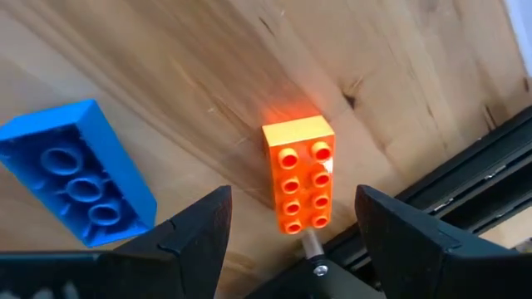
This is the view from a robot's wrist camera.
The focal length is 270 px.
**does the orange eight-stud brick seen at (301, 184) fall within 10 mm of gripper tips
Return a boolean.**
False

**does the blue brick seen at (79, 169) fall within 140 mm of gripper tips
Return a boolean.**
True

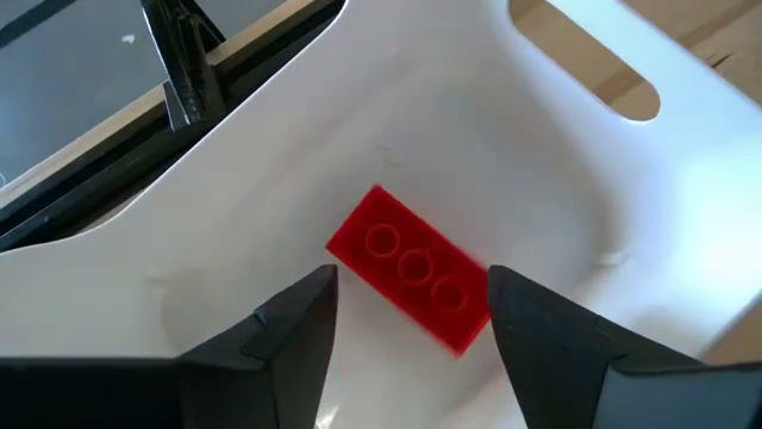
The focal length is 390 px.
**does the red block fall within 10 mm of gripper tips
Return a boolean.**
False

